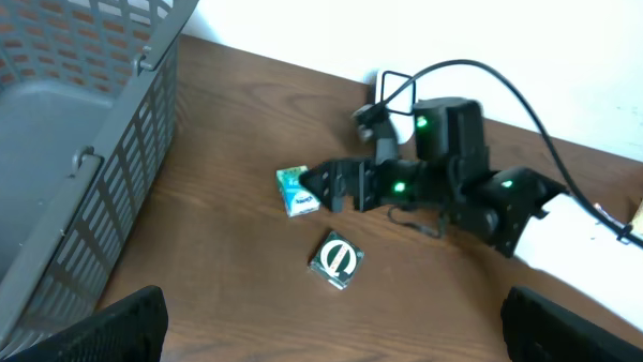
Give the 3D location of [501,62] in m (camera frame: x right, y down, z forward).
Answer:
(0.359, -0.237, 0.684)

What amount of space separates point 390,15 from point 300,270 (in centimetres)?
47.0

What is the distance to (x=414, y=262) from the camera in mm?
581

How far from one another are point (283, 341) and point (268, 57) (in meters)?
0.538

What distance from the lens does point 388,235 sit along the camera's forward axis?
59.3 centimetres

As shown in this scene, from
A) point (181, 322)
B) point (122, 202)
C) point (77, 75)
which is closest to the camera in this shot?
point (122, 202)

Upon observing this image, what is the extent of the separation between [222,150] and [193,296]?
238 mm

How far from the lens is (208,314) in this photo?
464 mm

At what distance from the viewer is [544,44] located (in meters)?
0.641

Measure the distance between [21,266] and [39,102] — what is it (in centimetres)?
43.3

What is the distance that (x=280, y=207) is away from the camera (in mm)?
567

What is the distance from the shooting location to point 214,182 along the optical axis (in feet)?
1.831

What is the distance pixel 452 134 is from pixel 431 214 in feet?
1.054

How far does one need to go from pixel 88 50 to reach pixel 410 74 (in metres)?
0.569

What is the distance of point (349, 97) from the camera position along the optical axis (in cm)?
72.7

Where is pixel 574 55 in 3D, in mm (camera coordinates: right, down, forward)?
(490, -244, 655)

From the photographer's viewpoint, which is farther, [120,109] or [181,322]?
[181,322]

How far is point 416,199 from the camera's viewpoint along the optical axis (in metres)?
0.395

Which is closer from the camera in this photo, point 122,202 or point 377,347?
point 122,202

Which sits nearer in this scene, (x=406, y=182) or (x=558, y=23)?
(x=406, y=182)

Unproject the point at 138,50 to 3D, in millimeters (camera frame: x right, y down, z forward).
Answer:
(-257, -183, 494)

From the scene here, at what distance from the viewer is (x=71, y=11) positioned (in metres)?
0.455

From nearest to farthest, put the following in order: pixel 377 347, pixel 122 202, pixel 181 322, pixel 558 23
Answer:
pixel 122 202
pixel 181 322
pixel 377 347
pixel 558 23
